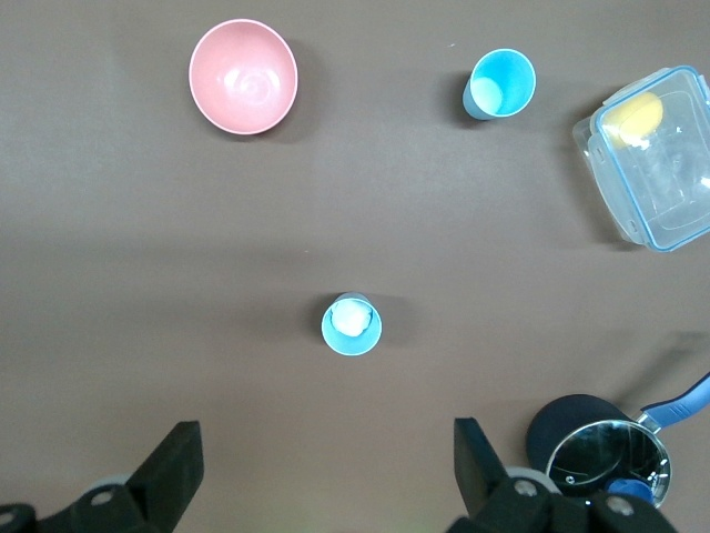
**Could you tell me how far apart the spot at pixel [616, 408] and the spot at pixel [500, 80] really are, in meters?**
0.500

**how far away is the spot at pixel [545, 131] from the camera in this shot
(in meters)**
0.583

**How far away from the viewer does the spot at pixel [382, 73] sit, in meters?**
0.570

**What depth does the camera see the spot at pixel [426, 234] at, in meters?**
0.609

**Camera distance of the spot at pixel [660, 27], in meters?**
0.558

